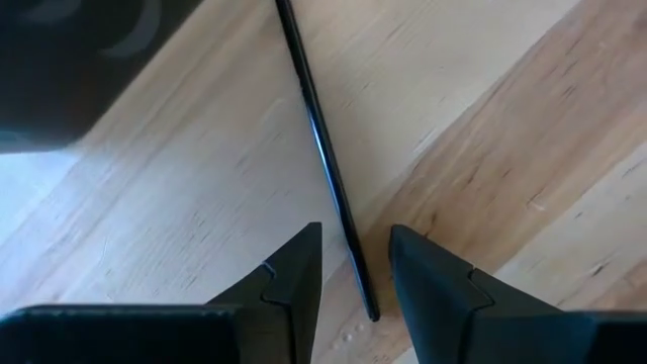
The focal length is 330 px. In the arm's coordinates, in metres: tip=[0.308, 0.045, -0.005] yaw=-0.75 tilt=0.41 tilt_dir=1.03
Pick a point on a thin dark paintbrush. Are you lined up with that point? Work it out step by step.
Thin dark paintbrush: pixel (326, 163)
Spot straight below the gripper: (355, 241)
Gap right in the picture ≈ -0.009 m
Gap up in the picture ≈ 0.026 m
Picture right, in the arm's axes = (cos(yaw), sin(yaw)) = (cos(-0.75), sin(-0.75)) = (0.732, -0.682)
Picture up, in the arm's axes = (-sin(yaw), cos(yaw)) = (0.682, 0.732)
Move = gap right × picture right + gap up × picture up = -0.009 × (0.732, -0.682) + 0.026 × (0.682, 0.732) = (0.011, 0.025) m
Goal = tip + move = (0.308, 0.045) + (0.011, 0.025) = (0.319, 0.070) m
Distance to move = √(0.011² + 0.025²) = 0.027 m
Lined up (within 0.02 m)? 0.027 ≥ 0.02, so no
